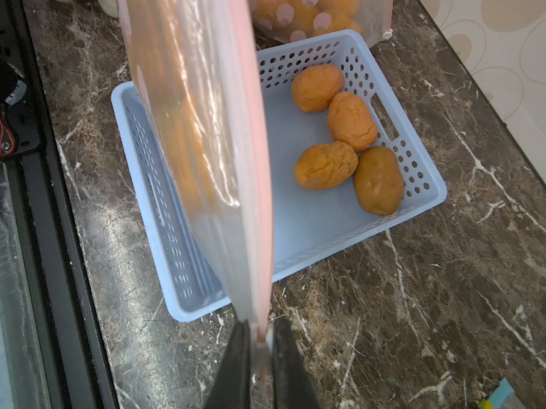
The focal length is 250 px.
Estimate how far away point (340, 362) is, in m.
0.308
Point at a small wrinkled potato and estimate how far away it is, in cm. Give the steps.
Pixel: (326, 164)
Edge pixels: (294, 171), (357, 161)
Size in the image = √((357 - 294)² + (171 - 161)²) = 64 px
Real size ≈ 8.6 cm
Depth = focal length · real size / size in the image = 250 · 8.6 / 64 = 33.6 cm
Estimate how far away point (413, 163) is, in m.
0.323
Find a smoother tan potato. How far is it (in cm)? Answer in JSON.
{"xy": [377, 180], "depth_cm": 32.2}
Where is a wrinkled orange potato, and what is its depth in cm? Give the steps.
Pixel: (351, 125)
Edge pixels: (336, 94), (363, 149)
Size in the image = √((363 - 336)² + (149 - 94)²) = 61 px
Real size ≈ 8.4 cm
Depth = focal length · real size / size in the image = 250 · 8.4 / 61 = 34.4 cm
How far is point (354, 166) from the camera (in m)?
0.335
